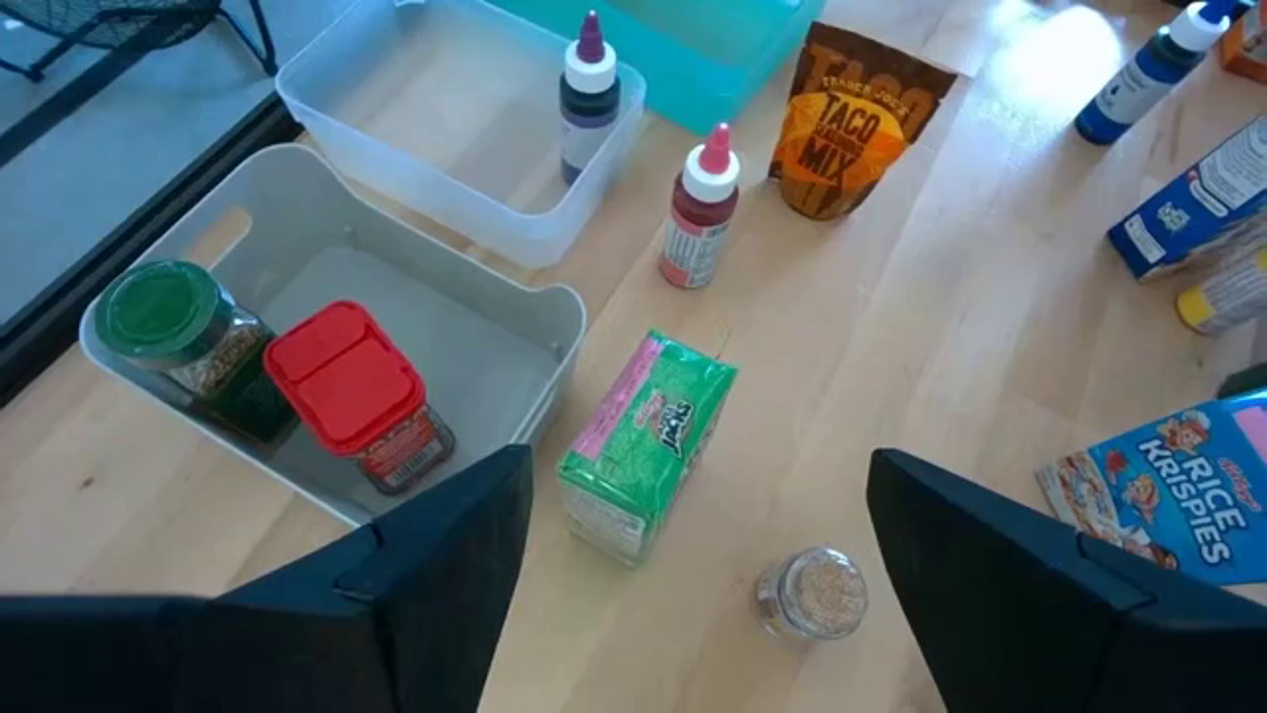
Prompt: Can the hand, opened 60 millimetres, get around the red-capped bottle at (705, 187)?
Response: yes

Prompt: How wide is the red-lidded jar where the fingers would close on it? Tell me briefly.
Response: Close to 47 millimetres.

Prompt: the depth at the blue-capped bottle at (1172, 52)? Tell me briefly.
Response: Close to 413 millimetres.

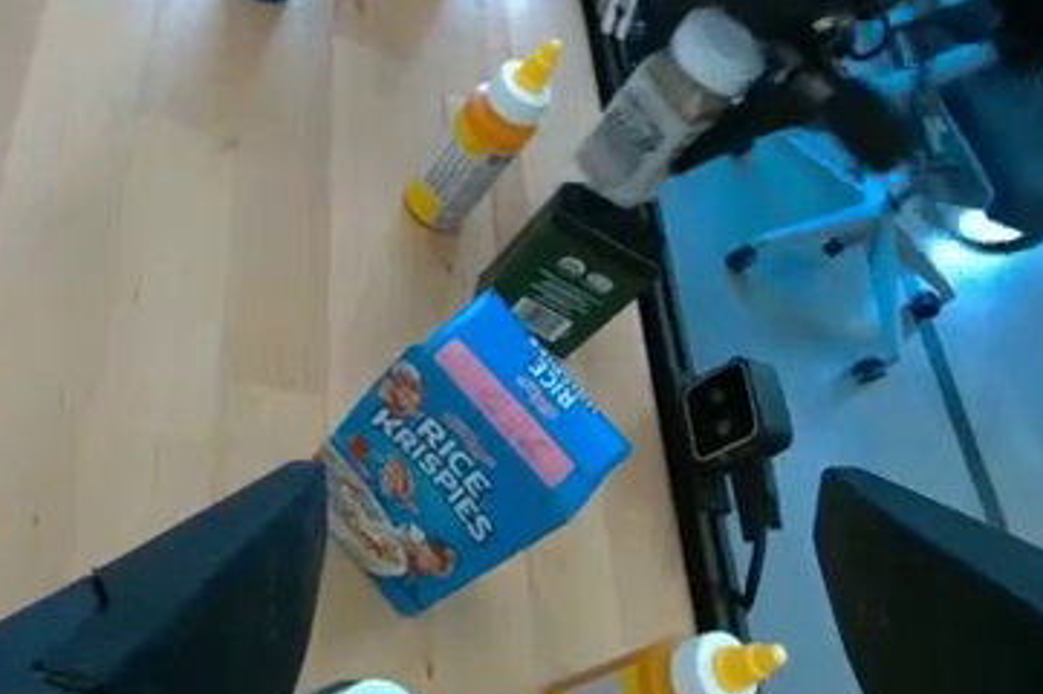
Prompt: Can the hand, opened 10 millimetres, get around the cap at (715, 47)?
Response: no

Prompt: the depth at the cap at (715, 47)? Tell me briefly.
Response: Close to 428 millimetres.

